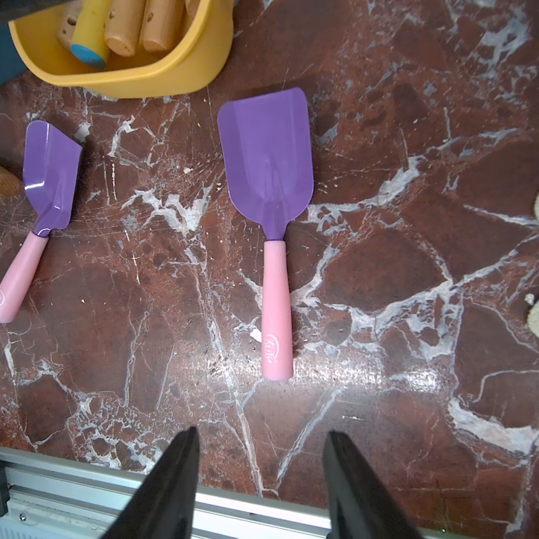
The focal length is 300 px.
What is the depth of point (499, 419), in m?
0.222
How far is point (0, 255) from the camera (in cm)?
34.9
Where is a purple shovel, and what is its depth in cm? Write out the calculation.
Position in the image: (52, 152)
Edges: (19, 308), (57, 130)
Span in the image = √((57 - 19)² + (308 - 130)²) = 182 px
True span ≈ 18.2 cm
Distance = focal length · true span / span in the image = 300 · 18.2 / 182 = 30.0 cm
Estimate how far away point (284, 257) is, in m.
0.242
